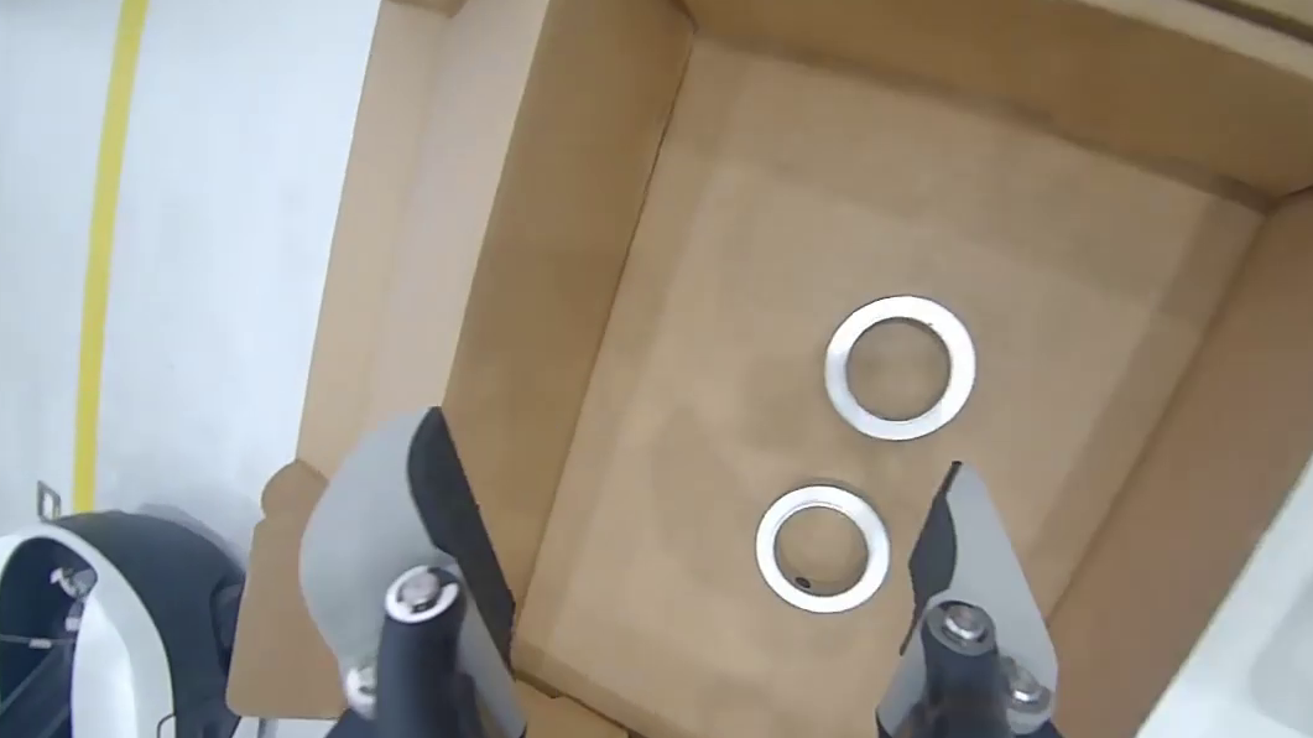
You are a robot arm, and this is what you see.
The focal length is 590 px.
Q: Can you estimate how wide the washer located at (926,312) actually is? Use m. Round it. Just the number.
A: 0.05
